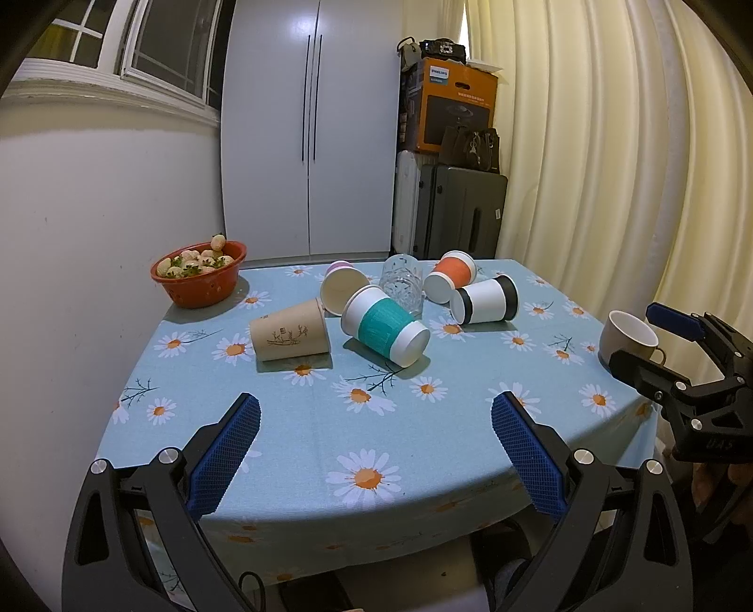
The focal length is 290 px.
### Need to know the nearer one: the orange cup at [450, 277] or the teal-banded cup at [386, 326].
Options: the orange cup | the teal-banded cup
the teal-banded cup

### Which sits closer to the camera, the white cupboard or the pink cup at [340, 288], in this frame?
Options: the pink cup | the white cupboard
the pink cup

### Find the true width of the brown cup at [290, 335].
Options: 57mm | 121mm
57mm

### Is the brown cup at [290, 335] nearer the camera than the black-and-white cup at [485, 300], or is it the reverse?
Options: the black-and-white cup | the brown cup
the brown cup

